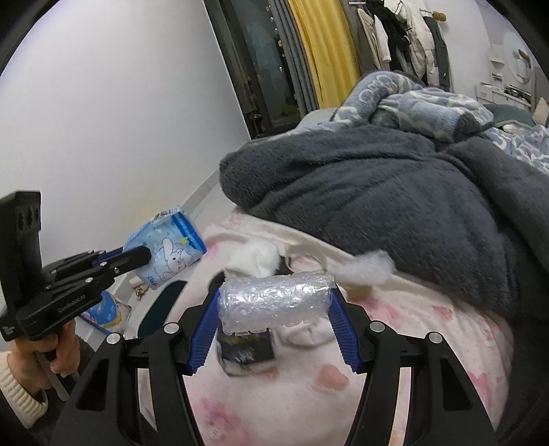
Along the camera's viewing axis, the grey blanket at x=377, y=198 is 9 inches out.
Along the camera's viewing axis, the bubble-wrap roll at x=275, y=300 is 4 inches out.
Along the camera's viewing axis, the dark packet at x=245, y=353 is 7 inches out.
